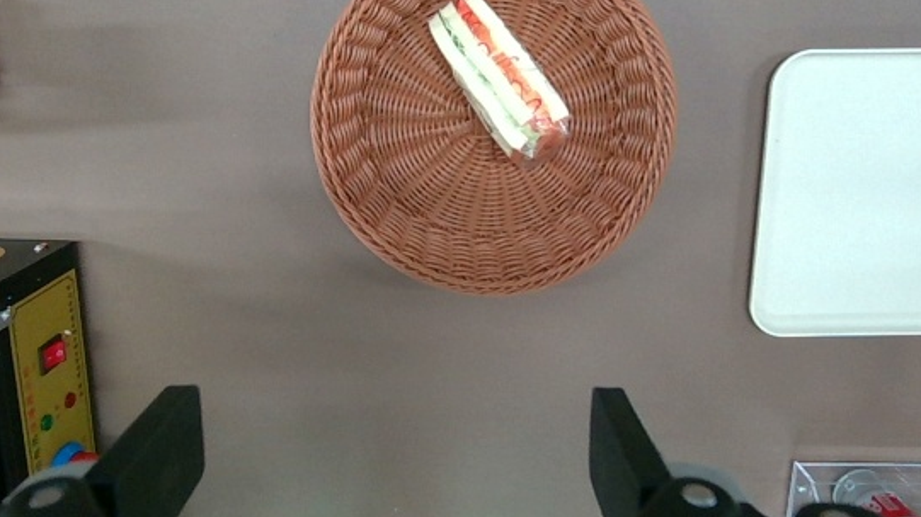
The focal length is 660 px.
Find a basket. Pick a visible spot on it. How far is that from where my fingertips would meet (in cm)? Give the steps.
Where the fingertips would meet: pixel (401, 397), depth: about 16.3 cm
Basket: pixel (395, 194), depth: about 58.4 cm
Ahead = object depth - fingertip depth = 58.4 - 16.3 = 42.1 cm
Right of the fingertips: about -3.6 cm
Down from the fingertips: about -4.5 cm
Distance = sqrt(ahead^2 + right^2 + down^2) = sqrt(42.1^2 + (-3.6)^2 + (-4.5)^2) = 42.5 cm
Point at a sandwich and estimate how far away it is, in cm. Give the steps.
Pixel: (496, 75)
Edge pixels: (467, 95), (526, 53)
Span in the image = sqrt((526 - 467)^2 + (95 - 53)^2) = 72 px
Actual span: about 5.3 cm
Distance from the camera = focal length * actual span / span in the image = 660 * 5.3 / 72 = 48.6 cm
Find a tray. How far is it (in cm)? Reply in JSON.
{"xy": [880, 194], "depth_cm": 59.4}
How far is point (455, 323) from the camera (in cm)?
62.6
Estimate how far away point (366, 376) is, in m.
0.639
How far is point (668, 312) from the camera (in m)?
0.622
